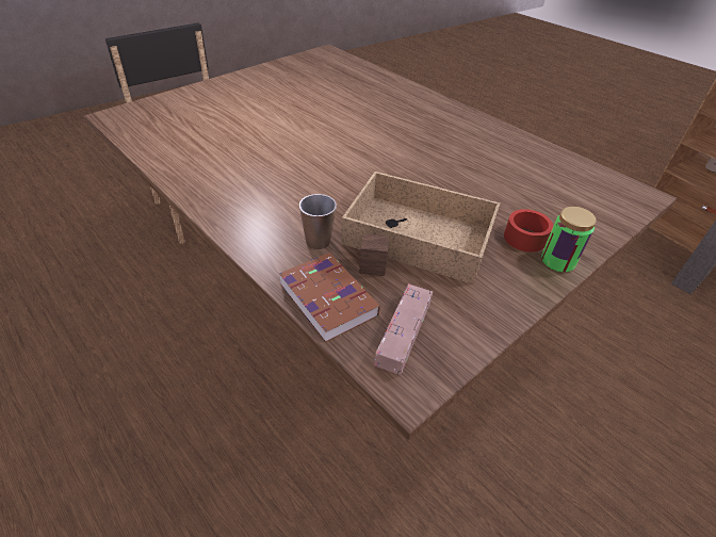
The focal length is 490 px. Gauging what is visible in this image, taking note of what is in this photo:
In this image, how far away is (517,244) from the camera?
1.109 m

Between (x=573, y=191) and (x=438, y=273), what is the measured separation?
0.506 metres

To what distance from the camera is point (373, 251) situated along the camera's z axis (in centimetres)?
98.9

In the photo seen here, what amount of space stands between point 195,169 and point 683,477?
5.979 feet

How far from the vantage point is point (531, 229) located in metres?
1.167

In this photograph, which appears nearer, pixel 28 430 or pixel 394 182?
pixel 394 182

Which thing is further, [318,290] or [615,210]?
[615,210]

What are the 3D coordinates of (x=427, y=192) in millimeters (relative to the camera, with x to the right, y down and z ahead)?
(164, -179, 1160)

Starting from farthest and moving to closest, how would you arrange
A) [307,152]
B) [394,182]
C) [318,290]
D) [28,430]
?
[28,430] > [307,152] > [394,182] > [318,290]

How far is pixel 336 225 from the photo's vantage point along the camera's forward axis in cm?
114.7

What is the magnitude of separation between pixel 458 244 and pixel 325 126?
2.061ft

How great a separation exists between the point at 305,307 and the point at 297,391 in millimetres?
975

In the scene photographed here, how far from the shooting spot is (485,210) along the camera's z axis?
1.133 meters

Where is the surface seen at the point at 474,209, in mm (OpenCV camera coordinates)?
(268, -136, 1142)

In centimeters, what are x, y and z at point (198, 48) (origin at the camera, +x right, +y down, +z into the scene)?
(-74.1, -102.5, 224.0)

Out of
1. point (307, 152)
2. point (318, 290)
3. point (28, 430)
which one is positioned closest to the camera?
point (318, 290)

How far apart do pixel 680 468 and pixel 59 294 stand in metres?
2.488

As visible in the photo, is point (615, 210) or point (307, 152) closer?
point (615, 210)

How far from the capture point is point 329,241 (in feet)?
3.573

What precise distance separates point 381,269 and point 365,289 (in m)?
0.056

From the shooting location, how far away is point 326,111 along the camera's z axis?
156.4cm

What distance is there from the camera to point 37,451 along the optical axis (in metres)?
1.588

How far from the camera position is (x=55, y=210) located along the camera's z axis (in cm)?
251.1
